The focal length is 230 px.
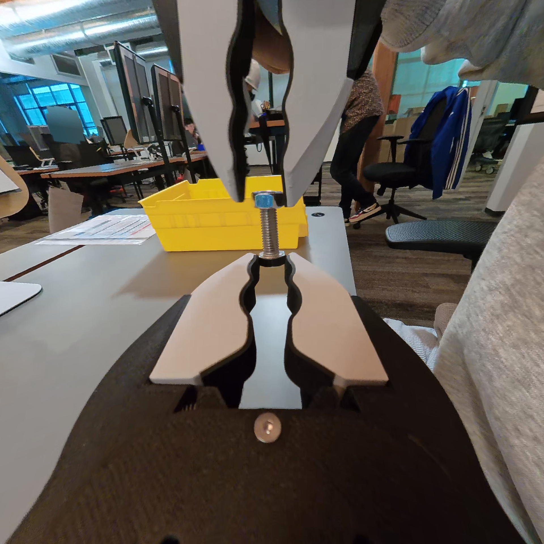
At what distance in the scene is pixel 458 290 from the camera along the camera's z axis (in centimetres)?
138.3

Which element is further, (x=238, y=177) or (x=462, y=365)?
(x=462, y=365)

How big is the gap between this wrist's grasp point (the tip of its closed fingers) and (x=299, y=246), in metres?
0.304

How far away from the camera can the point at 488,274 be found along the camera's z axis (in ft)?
0.535

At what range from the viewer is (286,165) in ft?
0.340

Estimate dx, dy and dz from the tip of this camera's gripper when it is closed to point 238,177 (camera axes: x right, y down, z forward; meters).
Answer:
(-0.016, -0.039, -0.027)

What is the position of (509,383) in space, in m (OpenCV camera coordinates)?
(0.142, 0.066, 0.136)

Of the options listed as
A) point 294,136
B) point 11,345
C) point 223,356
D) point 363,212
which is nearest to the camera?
point 223,356

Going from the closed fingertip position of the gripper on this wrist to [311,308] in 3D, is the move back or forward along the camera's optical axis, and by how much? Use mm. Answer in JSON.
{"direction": "back", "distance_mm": 57}

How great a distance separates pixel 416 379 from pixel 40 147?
499.6cm

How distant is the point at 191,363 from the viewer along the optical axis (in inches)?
2.68

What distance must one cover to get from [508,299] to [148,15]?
20.924 ft

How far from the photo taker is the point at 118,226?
63.0 cm

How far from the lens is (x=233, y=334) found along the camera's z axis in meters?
0.077

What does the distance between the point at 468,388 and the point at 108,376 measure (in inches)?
8.72

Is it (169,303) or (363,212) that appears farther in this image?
(363,212)

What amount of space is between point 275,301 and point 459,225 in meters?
0.324

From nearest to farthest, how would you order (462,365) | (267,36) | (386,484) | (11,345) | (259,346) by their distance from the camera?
1. (386,484)
2. (267,36)
3. (462,365)
4. (259,346)
5. (11,345)

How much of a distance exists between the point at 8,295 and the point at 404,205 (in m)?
3.238

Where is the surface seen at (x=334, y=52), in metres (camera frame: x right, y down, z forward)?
(0.023, -0.081, 0.084)

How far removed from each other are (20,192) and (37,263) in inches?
7.27

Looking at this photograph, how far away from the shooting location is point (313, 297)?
0.304ft

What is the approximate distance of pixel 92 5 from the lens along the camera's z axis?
12.260 ft

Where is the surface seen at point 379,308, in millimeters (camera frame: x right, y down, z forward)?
(619, 211, 1311)

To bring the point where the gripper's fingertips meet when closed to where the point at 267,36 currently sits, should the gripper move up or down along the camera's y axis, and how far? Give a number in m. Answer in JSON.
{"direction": "up", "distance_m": 0.119}

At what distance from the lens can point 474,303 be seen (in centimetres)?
16.5

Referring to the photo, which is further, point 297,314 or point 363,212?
point 363,212
